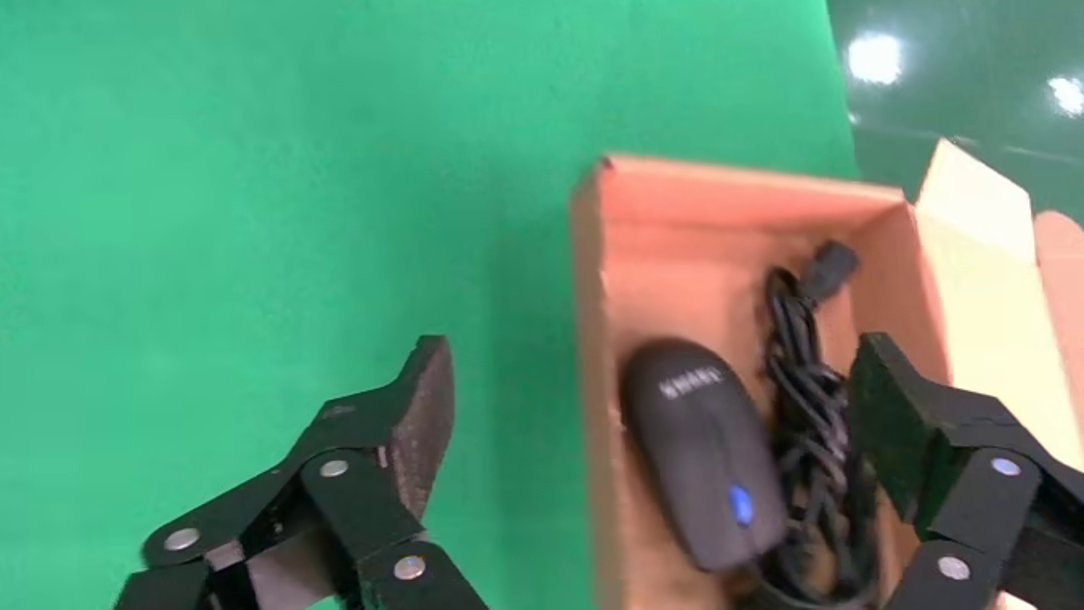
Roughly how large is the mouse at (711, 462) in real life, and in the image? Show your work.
Physical size: about 10.5 cm
Edge pixels: (656, 340), (756, 559)
Size in pixels = sqrt((756 - 656)^2 + (559 - 340)^2) = 241 px
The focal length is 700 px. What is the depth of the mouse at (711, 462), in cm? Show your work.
Distance from the camera = focal length * physical size / size in pixels = 700 * 10.5 / 241 = 30.5 cm
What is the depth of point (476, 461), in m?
0.300
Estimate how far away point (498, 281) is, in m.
0.329
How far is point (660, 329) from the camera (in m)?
0.344
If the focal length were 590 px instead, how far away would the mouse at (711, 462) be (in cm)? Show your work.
Distance from the camera = focal length * physical size / size in pixels = 590 * 10.5 / 241 = 25.7 cm
